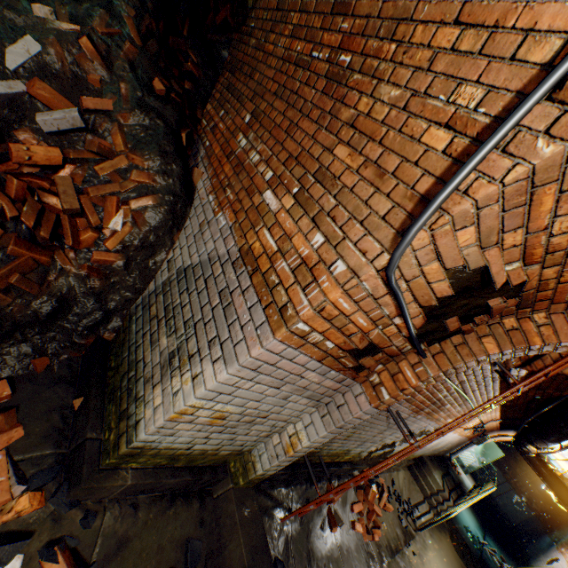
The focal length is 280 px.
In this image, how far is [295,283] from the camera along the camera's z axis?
1646mm

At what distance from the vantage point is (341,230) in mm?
1587

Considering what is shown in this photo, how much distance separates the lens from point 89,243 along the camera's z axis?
2.60 meters

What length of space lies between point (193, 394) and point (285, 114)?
7.65ft

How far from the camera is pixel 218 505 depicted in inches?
106

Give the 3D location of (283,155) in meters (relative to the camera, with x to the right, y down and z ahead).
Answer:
(0.00, -1.02, 2.26)

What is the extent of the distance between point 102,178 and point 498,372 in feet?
15.3

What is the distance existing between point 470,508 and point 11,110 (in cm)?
2224

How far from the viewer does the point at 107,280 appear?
258 centimetres

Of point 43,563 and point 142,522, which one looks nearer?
point 43,563

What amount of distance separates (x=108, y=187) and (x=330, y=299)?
7.75ft

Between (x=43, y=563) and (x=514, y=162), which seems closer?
(x=514, y=162)

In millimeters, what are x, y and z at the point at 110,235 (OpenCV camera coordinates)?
(-1589, -443, 2602)

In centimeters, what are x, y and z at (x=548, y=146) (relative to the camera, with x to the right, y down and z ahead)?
(91, -47, 98)

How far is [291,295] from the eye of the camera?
1628 millimetres

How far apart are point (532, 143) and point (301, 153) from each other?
1.41 meters

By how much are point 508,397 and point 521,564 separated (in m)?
17.2

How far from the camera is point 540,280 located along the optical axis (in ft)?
5.43

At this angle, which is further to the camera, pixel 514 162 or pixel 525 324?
pixel 525 324

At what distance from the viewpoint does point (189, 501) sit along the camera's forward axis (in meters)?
2.53

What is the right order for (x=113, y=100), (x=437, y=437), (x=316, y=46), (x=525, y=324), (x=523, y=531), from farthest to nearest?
1. (x=523, y=531)
2. (x=437, y=437)
3. (x=113, y=100)
4. (x=316, y=46)
5. (x=525, y=324)

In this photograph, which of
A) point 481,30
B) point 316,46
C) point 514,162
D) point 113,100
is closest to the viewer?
point 514,162

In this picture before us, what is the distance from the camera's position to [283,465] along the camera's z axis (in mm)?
2764
